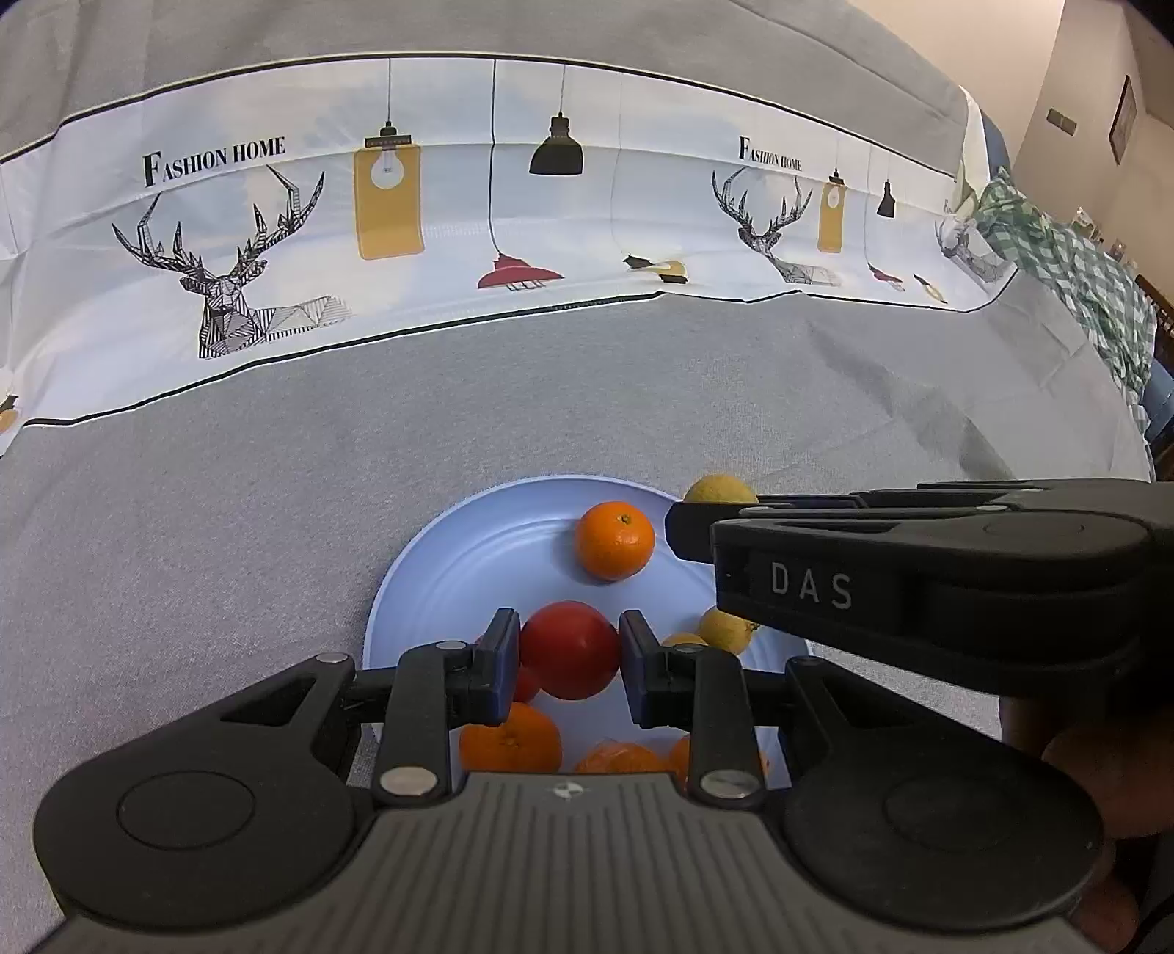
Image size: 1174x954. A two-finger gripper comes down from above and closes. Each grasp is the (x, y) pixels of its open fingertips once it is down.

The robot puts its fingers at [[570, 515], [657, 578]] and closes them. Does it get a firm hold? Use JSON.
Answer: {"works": true}

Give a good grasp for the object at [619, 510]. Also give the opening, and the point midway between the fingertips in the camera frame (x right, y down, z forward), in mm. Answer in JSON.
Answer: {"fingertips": [[555, 525], [664, 572]], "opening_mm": 61, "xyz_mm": [19, 29, 279]}

